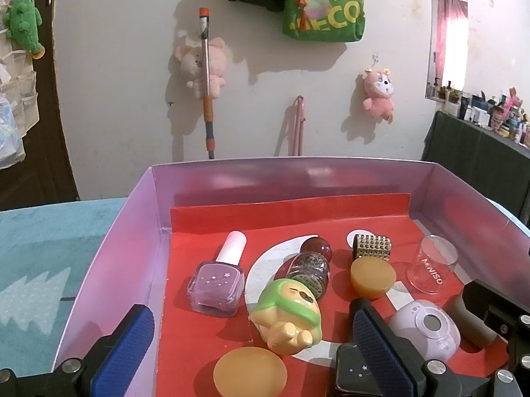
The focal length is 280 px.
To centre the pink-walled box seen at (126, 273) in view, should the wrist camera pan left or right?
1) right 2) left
2)
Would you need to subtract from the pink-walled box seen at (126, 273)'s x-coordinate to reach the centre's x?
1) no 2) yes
1)
